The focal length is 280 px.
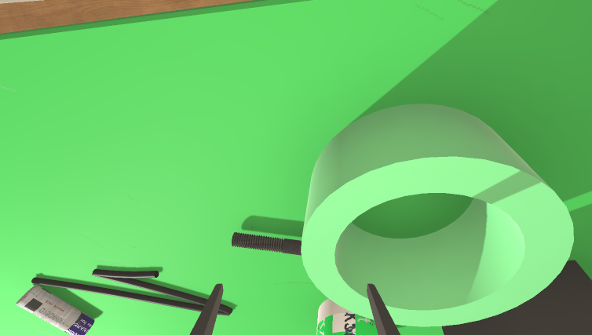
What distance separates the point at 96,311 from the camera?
0.995 ft

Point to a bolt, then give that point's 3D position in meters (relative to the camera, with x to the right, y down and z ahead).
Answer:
[267, 243], at (-0.019, 0.051, 0.188)

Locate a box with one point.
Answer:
(547,324)

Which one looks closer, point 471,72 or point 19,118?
point 471,72

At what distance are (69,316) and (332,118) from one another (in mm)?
343

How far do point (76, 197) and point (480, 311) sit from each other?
26.2cm

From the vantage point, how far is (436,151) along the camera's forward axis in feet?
0.32

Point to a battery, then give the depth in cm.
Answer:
(56,311), 28.4 cm

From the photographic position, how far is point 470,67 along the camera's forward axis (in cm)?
12.3

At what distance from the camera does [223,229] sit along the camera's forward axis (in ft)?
0.66

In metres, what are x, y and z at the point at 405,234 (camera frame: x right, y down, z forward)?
(0.070, 0.043, 0.181)

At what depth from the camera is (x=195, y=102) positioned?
0.15m

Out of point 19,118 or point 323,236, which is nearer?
point 323,236

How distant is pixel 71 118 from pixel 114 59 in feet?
0.17

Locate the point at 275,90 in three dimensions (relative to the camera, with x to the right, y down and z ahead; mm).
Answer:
(-10, -38, 140)

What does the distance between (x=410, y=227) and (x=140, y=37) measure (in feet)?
0.59

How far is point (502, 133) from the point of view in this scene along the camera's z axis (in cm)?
13.7

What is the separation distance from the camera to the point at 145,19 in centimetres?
13.0

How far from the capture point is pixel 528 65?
119 mm
